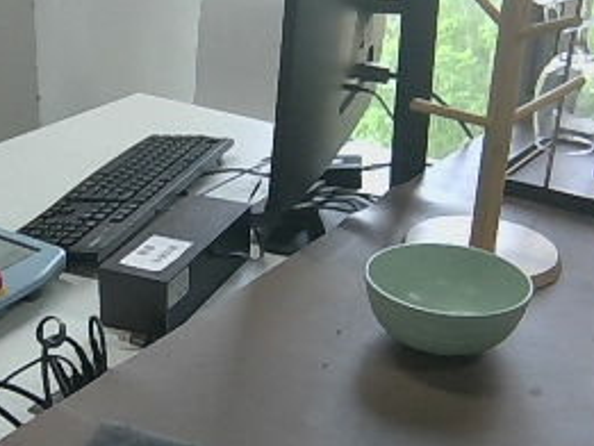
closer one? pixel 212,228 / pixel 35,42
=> pixel 212,228
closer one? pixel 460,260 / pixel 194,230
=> pixel 460,260
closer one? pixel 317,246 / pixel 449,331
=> pixel 449,331
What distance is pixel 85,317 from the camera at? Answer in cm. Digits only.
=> 111.1
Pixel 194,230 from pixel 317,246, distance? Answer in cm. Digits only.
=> 17.3
